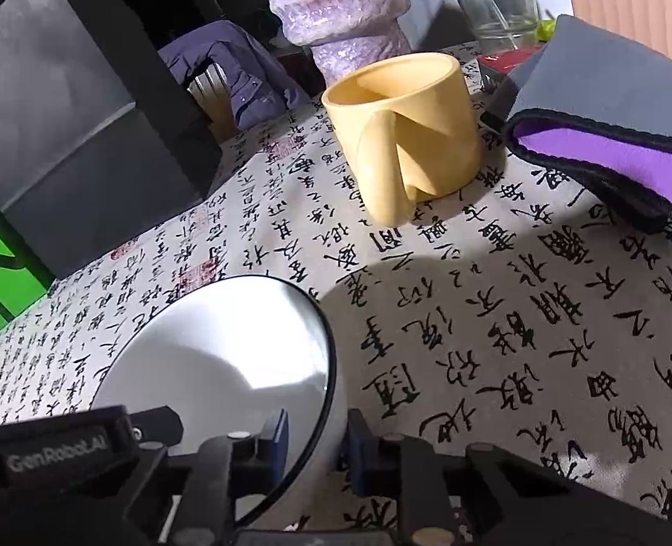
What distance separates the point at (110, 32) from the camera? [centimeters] 31.7 centimeters
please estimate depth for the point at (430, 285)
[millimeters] 212 millimeters
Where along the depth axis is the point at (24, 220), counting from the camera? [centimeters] 40.4 centimeters
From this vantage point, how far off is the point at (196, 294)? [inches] 6.5 inches
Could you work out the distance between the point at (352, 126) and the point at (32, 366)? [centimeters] 39.9 centimeters
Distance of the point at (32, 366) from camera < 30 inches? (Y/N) Y
